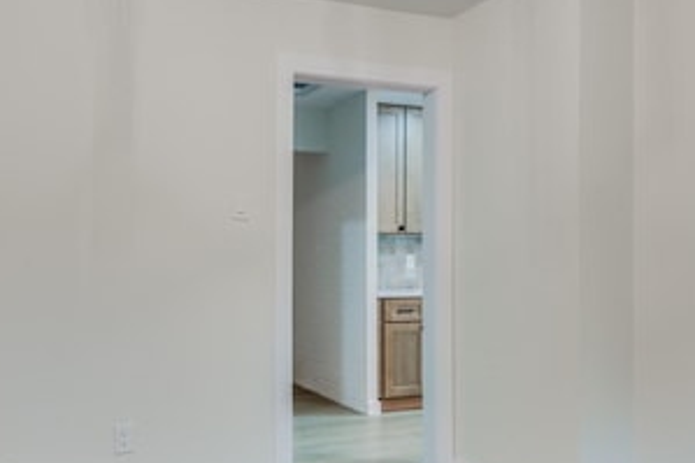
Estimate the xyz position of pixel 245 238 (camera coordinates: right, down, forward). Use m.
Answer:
(-0.48, 0.04, 3.10)

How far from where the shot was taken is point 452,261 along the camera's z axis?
11.9ft

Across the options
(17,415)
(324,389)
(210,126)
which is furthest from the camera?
(324,389)

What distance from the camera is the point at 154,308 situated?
288 centimetres

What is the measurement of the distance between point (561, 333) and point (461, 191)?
0.97 m

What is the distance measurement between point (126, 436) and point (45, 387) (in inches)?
16.0

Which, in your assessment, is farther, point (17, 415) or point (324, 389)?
point (324, 389)

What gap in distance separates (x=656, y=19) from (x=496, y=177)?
0.90 meters

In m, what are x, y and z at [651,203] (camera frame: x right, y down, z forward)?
(1.24, -0.10, 2.95)

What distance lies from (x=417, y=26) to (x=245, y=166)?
1.20 metres

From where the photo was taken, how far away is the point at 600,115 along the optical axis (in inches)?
116

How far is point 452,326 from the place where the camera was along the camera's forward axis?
359cm

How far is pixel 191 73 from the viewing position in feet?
9.85

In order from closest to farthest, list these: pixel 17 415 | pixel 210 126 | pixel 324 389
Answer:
pixel 17 415, pixel 210 126, pixel 324 389

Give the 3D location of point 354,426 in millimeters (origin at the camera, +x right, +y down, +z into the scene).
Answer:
(35, 1373, 4643)

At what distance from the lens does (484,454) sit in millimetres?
3363

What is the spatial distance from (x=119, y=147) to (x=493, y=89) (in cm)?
179

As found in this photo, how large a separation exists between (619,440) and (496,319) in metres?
0.74

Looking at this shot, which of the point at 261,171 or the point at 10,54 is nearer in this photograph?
the point at 10,54

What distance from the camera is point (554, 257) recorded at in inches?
117

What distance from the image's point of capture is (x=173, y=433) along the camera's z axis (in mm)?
2882

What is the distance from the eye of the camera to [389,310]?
5205 mm
